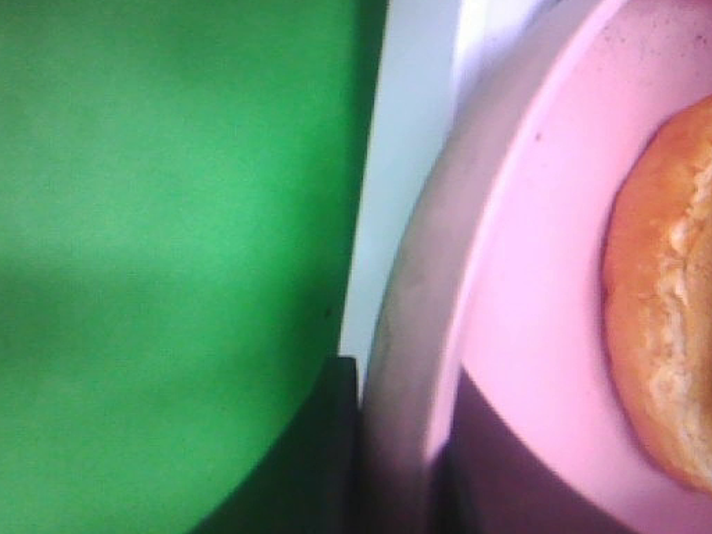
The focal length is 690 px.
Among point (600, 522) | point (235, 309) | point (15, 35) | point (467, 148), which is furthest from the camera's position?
point (235, 309)

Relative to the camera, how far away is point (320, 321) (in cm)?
18.9

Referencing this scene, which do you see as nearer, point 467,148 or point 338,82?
point 467,148

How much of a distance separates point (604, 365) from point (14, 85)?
13.6 centimetres

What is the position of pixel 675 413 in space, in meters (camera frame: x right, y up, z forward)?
(0.064, -0.029, 0.142)

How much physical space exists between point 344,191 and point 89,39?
0.238 ft

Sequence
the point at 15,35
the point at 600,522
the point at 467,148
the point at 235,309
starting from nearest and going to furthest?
1. the point at 600,522
2. the point at 467,148
3. the point at 15,35
4. the point at 235,309

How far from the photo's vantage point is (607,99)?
0.471ft

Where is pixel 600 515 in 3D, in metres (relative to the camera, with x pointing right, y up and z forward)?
(0.026, -0.027, 0.077)

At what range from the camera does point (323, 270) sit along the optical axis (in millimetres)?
187

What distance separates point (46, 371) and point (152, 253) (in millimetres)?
32

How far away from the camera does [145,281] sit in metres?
0.158

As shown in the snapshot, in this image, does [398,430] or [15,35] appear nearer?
[398,430]

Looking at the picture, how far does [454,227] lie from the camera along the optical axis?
0.090 metres

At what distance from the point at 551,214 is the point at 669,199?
24 mm

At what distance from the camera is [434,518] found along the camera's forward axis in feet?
0.288

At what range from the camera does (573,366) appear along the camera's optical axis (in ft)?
0.496

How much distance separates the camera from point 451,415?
0.314 feet

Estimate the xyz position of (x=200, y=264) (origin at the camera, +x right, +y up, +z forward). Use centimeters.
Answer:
(-3.6, 0.1, 16.5)

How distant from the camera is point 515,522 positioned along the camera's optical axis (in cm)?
7.3

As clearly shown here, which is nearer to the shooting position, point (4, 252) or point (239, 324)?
point (4, 252)

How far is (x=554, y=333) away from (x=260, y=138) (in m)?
0.082

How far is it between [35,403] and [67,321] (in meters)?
0.018
